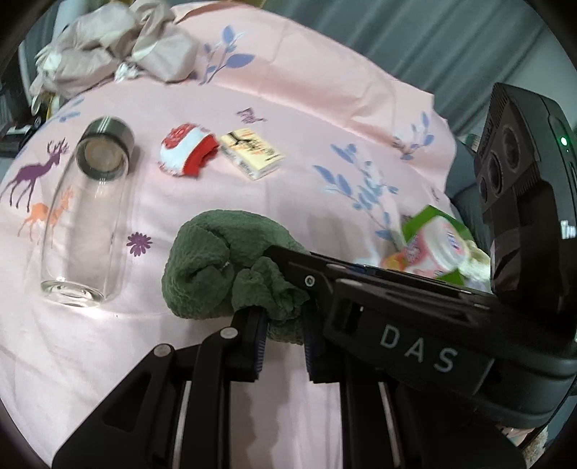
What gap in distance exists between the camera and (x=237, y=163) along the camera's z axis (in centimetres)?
25.4

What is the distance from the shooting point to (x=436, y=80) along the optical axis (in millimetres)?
762

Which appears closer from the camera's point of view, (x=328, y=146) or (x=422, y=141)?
(x=328, y=146)

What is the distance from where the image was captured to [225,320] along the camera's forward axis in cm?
16.1

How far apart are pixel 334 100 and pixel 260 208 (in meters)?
0.405

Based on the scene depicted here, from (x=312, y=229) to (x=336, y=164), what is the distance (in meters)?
0.168

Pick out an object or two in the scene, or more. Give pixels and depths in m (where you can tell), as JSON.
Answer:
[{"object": "pink printed bedsheet", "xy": [296, 94], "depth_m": 0.443}, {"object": "small cream tissue packet", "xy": [251, 153], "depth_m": 0.248}, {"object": "clear glass bottle", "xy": [90, 217]}]

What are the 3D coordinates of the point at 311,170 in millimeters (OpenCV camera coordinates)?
(34, -99, 322)

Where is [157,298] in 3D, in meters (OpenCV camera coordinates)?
(-0.102, 0.048, 0.145)

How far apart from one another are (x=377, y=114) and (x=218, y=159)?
0.476 meters

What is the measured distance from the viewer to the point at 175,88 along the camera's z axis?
295 millimetres

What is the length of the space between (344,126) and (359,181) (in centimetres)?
25.3

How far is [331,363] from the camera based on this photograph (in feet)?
0.211

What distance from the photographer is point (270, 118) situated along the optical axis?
36.0cm

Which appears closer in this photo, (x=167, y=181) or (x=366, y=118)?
(x=167, y=181)

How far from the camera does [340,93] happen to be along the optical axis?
1.488 feet

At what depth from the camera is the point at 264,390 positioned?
0.461 ft

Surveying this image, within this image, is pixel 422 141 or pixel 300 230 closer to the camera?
pixel 300 230
